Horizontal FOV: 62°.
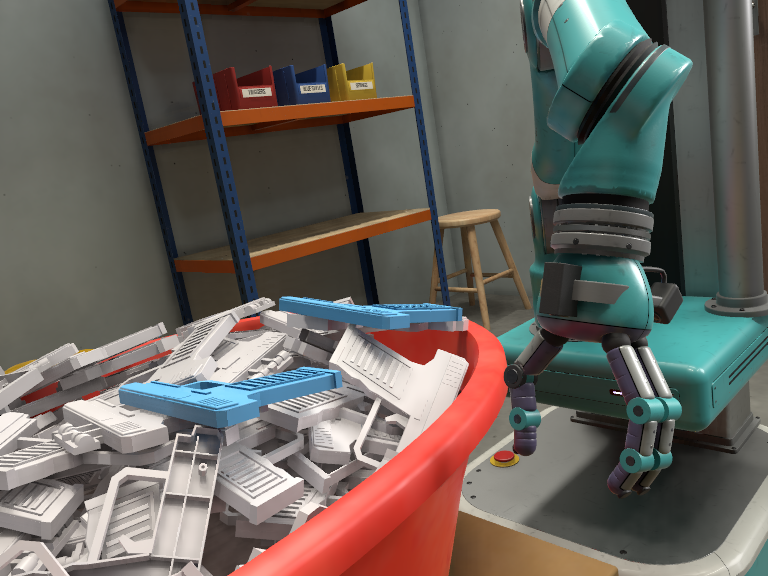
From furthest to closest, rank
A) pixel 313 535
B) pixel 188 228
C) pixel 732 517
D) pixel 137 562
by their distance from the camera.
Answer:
pixel 188 228
pixel 732 517
pixel 137 562
pixel 313 535

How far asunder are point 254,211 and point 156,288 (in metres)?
0.480

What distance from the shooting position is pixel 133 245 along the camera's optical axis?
212.1 centimetres

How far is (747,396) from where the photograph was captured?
3.341 feet

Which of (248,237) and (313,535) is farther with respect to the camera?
(248,237)

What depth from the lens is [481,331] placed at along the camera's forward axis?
2.257ft

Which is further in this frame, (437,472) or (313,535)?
(437,472)

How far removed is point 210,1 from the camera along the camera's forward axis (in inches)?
88.13

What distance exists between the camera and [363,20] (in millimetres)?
2795

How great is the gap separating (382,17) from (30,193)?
5.567 feet

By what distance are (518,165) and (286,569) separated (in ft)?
8.901

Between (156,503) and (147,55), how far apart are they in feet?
6.655

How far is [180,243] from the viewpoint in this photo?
2236 mm

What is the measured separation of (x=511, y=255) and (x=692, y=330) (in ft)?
6.473

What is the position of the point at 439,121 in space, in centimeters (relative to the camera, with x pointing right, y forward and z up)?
(26.9, 312.5, 80.7)

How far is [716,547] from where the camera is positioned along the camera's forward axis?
76.6 cm

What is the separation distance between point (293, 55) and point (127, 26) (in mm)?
663

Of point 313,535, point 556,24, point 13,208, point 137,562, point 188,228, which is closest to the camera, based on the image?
point 313,535

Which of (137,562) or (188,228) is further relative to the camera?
(188,228)

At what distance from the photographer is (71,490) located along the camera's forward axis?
0.471 metres

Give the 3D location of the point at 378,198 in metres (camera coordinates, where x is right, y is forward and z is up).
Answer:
(-0.025, 2.895, 0.402)

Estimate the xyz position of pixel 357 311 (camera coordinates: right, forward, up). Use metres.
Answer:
(-0.025, 0.602, -0.022)

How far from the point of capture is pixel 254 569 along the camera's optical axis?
34.0 centimetres
